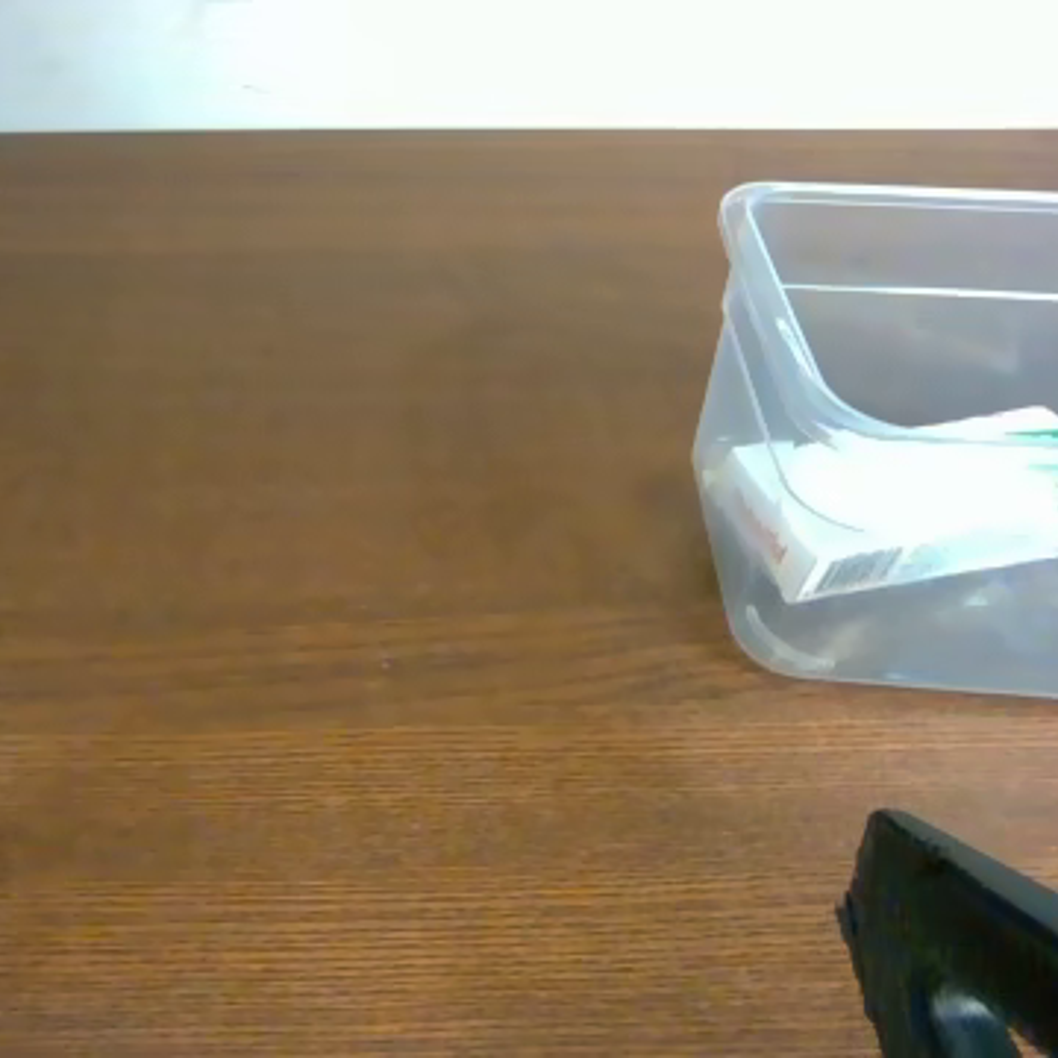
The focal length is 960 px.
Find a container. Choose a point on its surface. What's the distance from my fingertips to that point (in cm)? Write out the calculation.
Where the fingertips would meet: at (386, 870), depth ≈ 9.5 cm
Container: at (933, 307), depth ≈ 32.7 cm
Forward = object depth - fingertip depth = 32.7 - 9.5 = 23.2 cm
Right of the fingertips ≈ 18.6 cm
Down from the fingertips ≈ -11.2 cm
Distance = sqrt(forward^2 + right^2 + down^2) = sqrt(23.2^2 + 18.6^2 + (-11.2)^2) = 31.8 cm
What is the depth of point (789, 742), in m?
0.271
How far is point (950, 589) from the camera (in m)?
0.260
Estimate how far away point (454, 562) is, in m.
0.320
